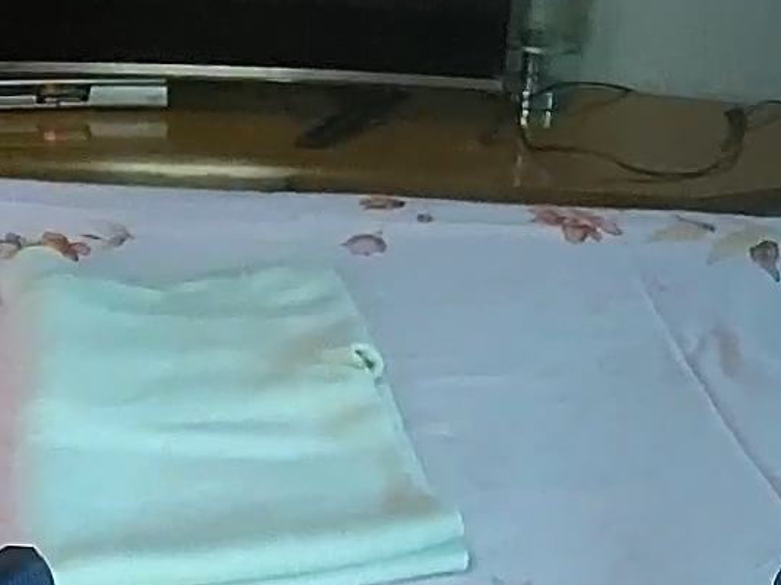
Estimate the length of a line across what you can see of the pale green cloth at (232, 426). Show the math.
Physical span ~ 18.4 cm
Edge pixels: (16, 450), (398, 408)
Span in the image = sqrt((398 - 16)**2 + (450 - 408)**2) = 384 px
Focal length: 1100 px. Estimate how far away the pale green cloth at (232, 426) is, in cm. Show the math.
Depth = focal length * physical span / span in the image = 1100 * 18.4 / 384 = 52.7 cm
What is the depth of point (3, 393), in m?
0.540
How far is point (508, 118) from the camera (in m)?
1.343
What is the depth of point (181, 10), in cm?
120.6
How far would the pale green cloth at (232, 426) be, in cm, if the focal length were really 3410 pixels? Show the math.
Depth = focal length * physical span / span in the image = 3410 * 18.4 / 384 = 163.4 cm
